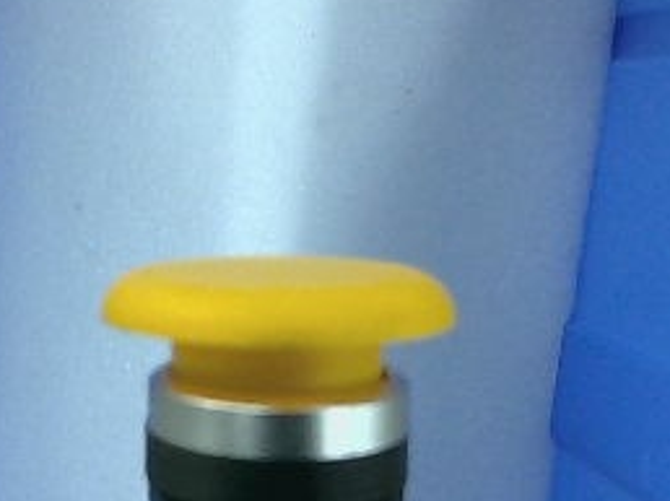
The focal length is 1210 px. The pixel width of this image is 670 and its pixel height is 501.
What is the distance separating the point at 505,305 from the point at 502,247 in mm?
16

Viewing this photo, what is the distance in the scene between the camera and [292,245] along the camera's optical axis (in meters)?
0.33

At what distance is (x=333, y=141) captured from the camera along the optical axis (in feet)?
1.08

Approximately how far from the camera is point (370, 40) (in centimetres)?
32.7

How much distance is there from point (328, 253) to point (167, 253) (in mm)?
44

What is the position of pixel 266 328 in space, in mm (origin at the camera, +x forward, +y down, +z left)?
(138, 9, 8)

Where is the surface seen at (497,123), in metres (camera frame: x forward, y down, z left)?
(0.335, -0.034, -0.043)

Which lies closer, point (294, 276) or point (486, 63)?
point (294, 276)

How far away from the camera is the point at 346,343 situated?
0.14 metres

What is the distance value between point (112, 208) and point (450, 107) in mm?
95

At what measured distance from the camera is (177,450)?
13.7 centimetres

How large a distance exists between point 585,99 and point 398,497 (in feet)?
0.71

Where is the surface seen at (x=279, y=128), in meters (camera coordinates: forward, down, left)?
(0.325, -0.033, 0.015)

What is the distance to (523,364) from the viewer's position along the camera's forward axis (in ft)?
1.13

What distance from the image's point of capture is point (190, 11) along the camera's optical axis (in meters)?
0.32

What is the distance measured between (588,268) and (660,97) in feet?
0.17

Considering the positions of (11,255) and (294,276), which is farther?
(11,255)

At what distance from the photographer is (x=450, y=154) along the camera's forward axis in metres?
0.33

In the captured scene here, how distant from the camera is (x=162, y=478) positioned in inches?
5.51

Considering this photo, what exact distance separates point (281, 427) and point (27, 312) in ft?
0.65
